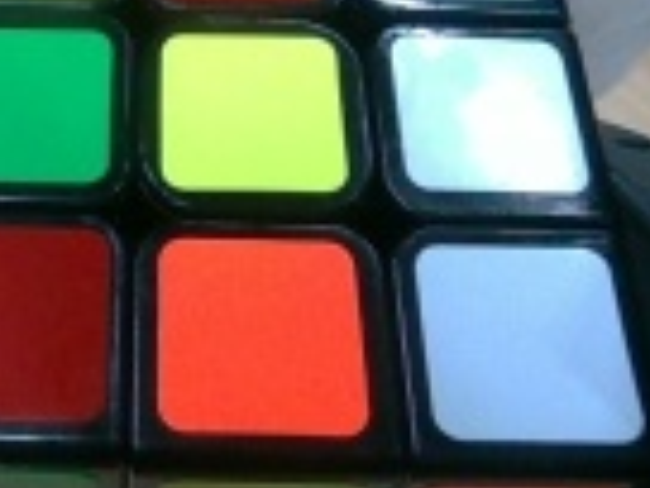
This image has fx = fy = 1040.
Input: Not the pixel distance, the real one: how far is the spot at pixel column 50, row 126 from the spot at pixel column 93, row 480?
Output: 2.4 centimeters
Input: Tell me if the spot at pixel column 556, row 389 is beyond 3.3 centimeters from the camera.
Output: yes
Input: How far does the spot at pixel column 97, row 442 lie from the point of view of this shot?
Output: 6.4 centimeters
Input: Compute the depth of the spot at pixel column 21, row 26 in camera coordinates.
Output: 7.4 centimeters
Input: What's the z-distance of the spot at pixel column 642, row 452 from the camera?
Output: 7.1 centimeters
